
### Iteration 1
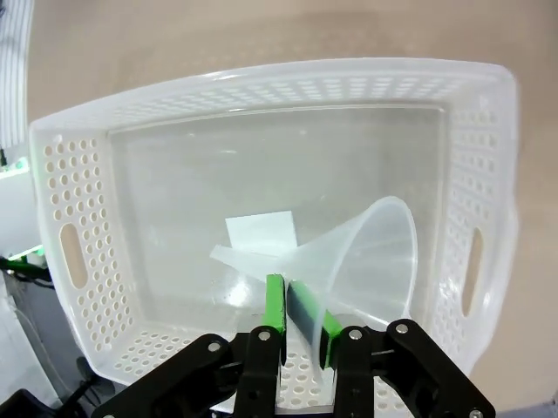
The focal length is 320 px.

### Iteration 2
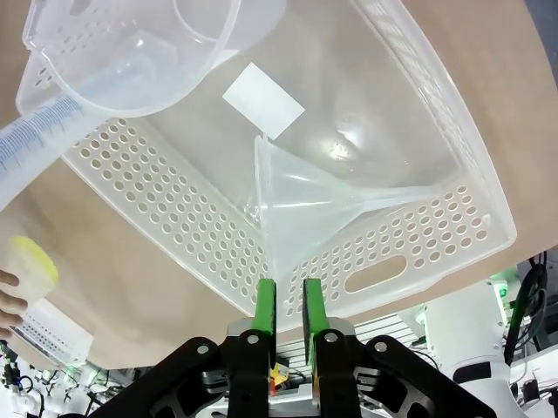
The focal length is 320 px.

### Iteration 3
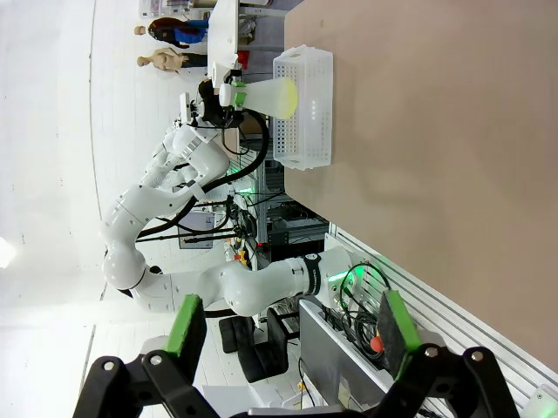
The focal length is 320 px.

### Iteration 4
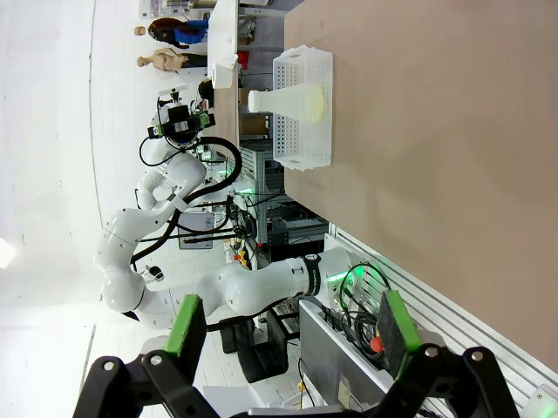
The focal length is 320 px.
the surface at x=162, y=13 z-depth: 407.0 centimeters.
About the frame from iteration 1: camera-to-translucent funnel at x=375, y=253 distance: 20.2 centimeters.
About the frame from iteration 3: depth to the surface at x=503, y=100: 30.0 centimeters.
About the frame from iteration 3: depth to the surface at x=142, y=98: 439.0 centimeters.
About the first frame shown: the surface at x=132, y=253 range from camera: 26.4 centimeters.
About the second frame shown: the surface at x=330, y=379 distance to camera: 8.1 centimeters.
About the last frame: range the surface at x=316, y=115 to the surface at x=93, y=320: 415.3 centimeters.
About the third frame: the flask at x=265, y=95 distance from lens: 68.7 centimeters.
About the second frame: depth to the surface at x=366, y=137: 22.0 centimeters.
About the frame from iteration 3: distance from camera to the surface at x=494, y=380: 7.0 centimeters.
